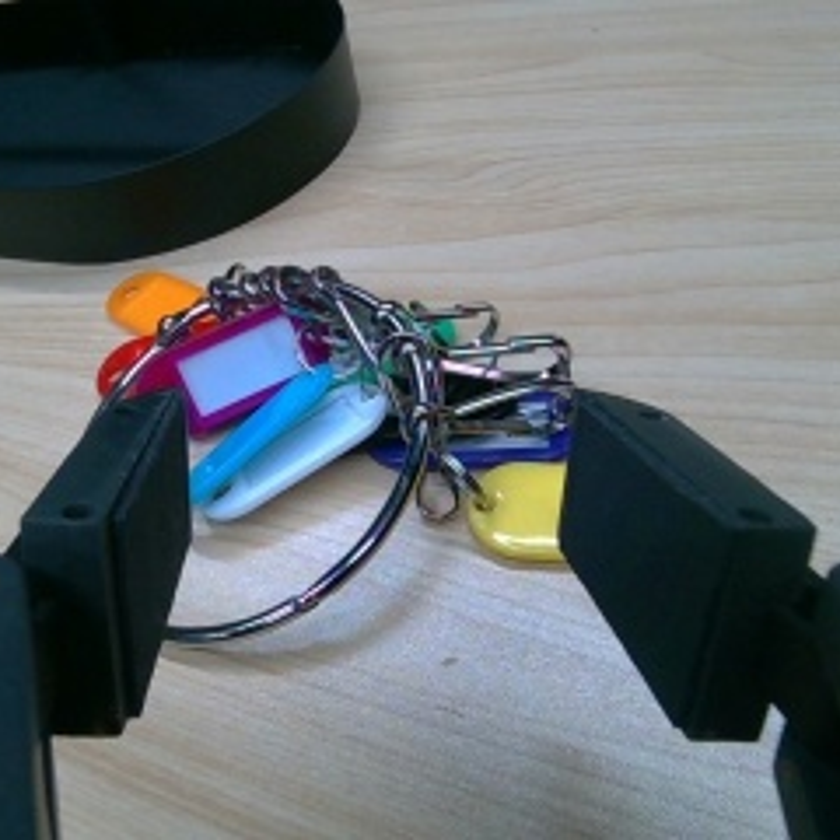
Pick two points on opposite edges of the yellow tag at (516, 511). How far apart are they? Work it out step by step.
True size ≈ 1.9 cm
Endpoints: (516, 463), (516, 558)
Size in the image = 558 − 463 = 95 px
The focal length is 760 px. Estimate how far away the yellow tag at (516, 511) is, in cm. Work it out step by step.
Depth = focal length × true size / size in the image = 760 × 1.9 / 95 = 15.2 cm
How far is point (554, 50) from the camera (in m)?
0.282
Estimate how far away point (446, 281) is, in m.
0.208
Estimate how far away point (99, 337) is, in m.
0.225
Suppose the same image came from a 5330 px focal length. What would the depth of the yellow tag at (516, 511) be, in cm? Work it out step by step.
Depth = focal length × true size / size in the image = 5330 × 1.9 / 95 = 106.6 cm
